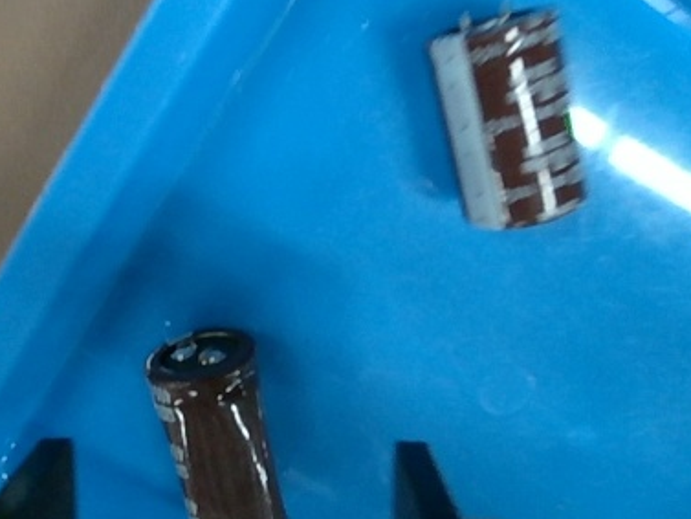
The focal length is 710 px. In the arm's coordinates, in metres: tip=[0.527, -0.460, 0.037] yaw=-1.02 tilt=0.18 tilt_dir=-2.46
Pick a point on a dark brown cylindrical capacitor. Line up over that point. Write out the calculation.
Dark brown cylindrical capacitor: at (204, 380)
Where the gripper would land: (234, 455)
Error right in the picture ~ -0.007 m
Error up in the picture ~ 0.021 m
Picture right, in the arm's axes = (cos(yaw), sin(yaw)) = (cos(-1.02), sin(-1.02)) = (0.523, -0.852)
Picture up, in the arm's axes = (-sin(yaw), cos(yaw)) = (0.852, 0.523)
Move = error right * picture right + error up * picture up = -0.007 * (0.523, -0.852) + 0.021 * (0.852, 0.523) = (0.014, 0.017) m
Goal = tip + move = (0.527, -0.460) + (0.014, 0.017) = (0.541, -0.443) m
Distance to move = sqrt(0.014**2 + 0.017**2) = 0.022 m
Lined up before the move (within 0.02 m)? 0.022 >= 0.02, so no
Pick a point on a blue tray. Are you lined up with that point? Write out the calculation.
Blue tray: at (594, 364)
Where the gripper would land: (234, 455)
Error right in the picture ~ 0.103 m
Error up in the picture ~ 0.009 m
Picture right, in the arm's axes = (cos(yaw), sin(yaw)) = (cos(-1.02), sin(-1.02)) = (0.523, -0.852)
Picture up, in the arm's axes = (-sin(yaw), cos(yaw)) = (0.852, 0.523)
Move = error right * picture right + error up * picture up = 0.103 * (0.523, -0.852) + 0.009 * (0.852, 0.523) = (0.062, -0.083) m
Goal = tip + move = (0.527, -0.460) + (0.062, -0.083) = (0.589, -0.543) m
Distance to move = sqrt(0.062**2 + (-0.083)**2) = 0.104 m
Lined up (within 0.02 m)? 0.104 >= 0.02, so no
